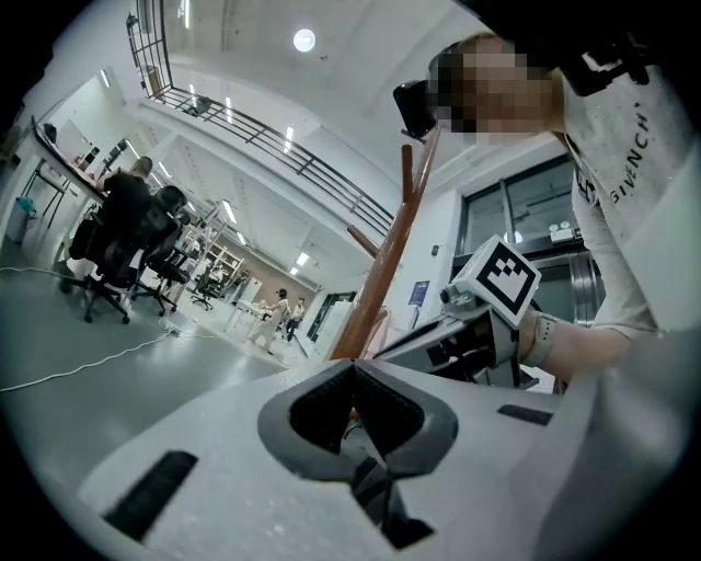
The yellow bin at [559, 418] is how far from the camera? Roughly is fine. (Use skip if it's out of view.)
skip

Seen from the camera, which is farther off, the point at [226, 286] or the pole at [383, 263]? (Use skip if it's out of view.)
The point at [226, 286].

